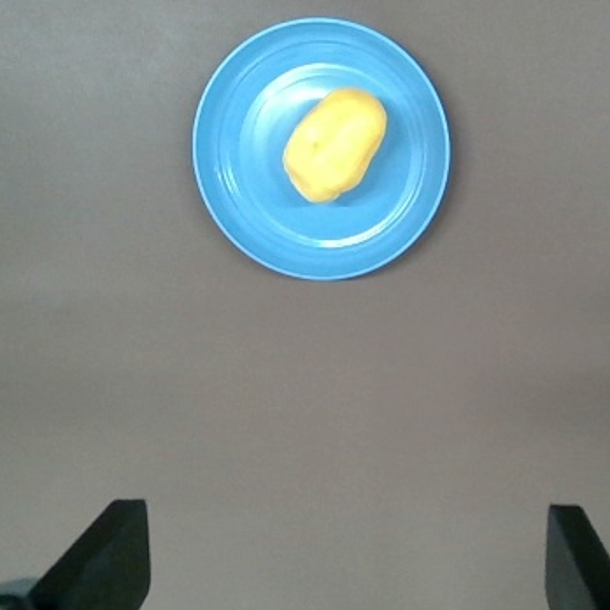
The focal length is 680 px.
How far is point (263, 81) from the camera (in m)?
0.528
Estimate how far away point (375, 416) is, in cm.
58.9
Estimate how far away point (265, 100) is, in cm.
53.2
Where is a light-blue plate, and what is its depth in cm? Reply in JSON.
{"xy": [295, 62], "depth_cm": 52.4}
